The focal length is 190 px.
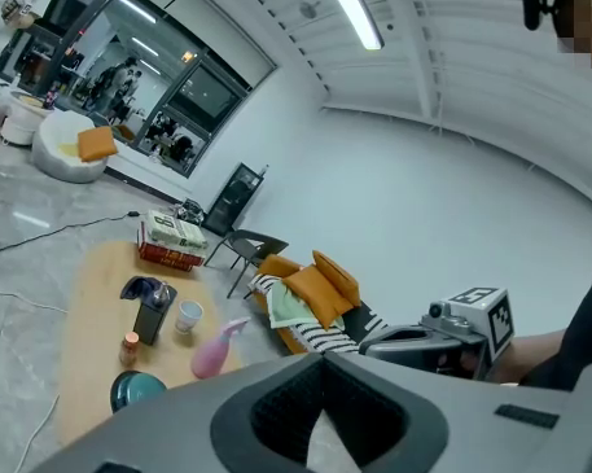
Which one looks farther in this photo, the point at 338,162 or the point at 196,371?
the point at 338,162

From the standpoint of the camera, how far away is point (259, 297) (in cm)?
156.6

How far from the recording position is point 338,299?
57.84 inches

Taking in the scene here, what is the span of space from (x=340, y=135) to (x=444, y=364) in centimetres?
302.6

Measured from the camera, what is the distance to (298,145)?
319.1 centimetres

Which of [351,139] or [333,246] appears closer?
[333,246]

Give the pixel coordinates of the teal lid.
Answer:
[137, 389]

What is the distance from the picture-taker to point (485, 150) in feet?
4.616

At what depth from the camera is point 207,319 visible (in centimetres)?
65.7

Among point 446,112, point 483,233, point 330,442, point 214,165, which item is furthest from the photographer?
point 214,165

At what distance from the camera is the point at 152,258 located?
0.705 m

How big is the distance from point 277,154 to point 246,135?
0.568 m

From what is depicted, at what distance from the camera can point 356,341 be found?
4.735 feet

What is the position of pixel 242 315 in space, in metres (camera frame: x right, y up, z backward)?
(-0.456, -0.650, -1.540)

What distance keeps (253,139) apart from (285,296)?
2446 millimetres

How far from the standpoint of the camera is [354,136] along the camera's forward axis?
8.166 ft

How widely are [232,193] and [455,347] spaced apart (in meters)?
2.970

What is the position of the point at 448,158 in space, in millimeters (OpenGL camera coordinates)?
(1549, 863, -1630)
